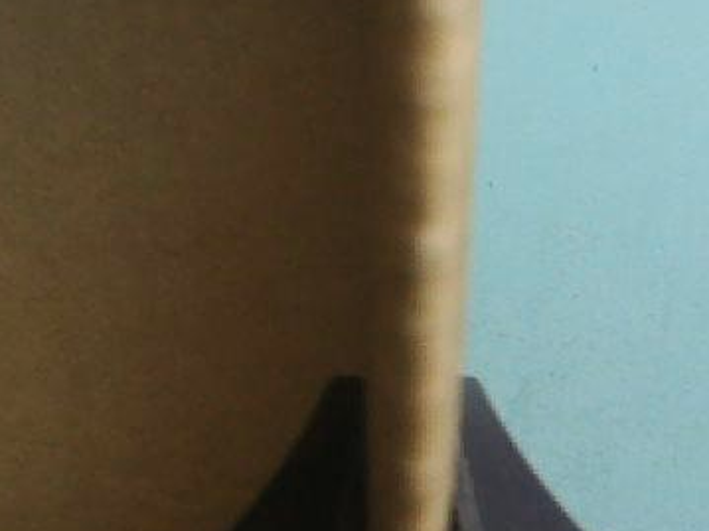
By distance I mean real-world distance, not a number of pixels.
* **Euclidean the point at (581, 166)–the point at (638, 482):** 142 mm
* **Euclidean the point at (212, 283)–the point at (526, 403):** 262 mm
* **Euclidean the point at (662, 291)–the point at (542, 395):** 77 mm
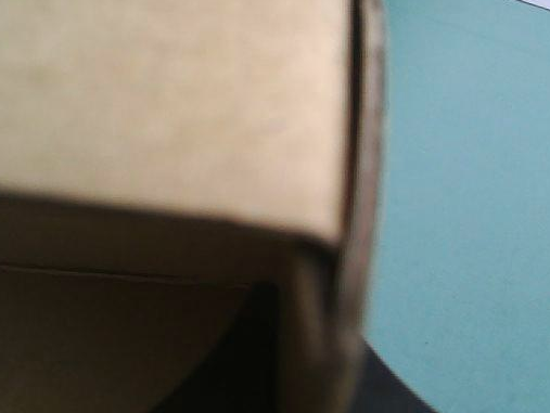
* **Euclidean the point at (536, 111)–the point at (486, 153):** 50 mm
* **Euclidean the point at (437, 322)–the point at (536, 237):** 71 mm
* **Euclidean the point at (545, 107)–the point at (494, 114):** 33 mm
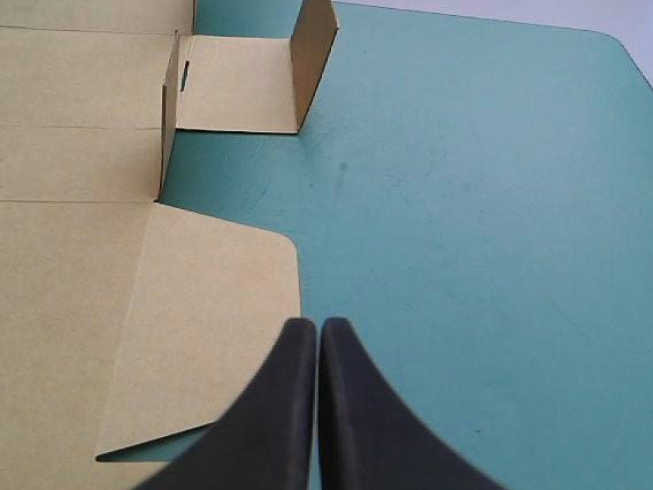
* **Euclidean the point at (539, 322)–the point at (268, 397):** 302 mm
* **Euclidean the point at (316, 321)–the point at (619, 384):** 171 mm
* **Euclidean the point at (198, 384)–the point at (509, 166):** 311 mm
